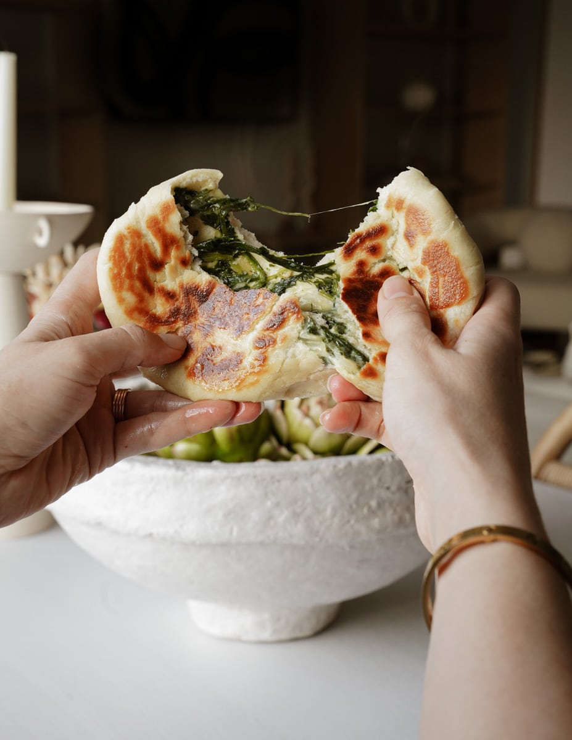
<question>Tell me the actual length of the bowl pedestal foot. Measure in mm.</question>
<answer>117</answer>
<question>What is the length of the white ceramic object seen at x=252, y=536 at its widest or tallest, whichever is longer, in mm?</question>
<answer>281</answer>
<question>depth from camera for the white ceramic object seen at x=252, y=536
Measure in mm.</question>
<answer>934</answer>
